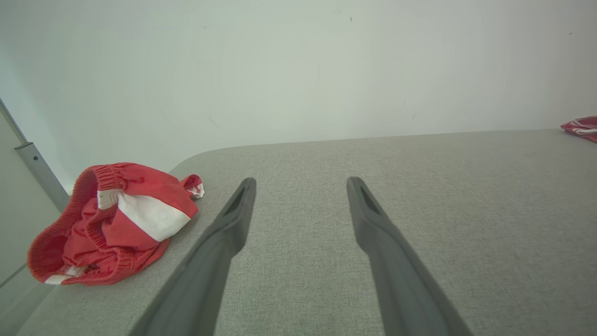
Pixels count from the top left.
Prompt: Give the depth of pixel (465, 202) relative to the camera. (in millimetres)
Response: 273 mm

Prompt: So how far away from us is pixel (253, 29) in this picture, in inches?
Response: 21.7 in

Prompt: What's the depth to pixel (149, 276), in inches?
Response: 9.3 in

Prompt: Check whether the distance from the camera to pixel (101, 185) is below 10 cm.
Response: no

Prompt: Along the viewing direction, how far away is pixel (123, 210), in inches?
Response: 9.0 in

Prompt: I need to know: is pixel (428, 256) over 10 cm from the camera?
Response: yes

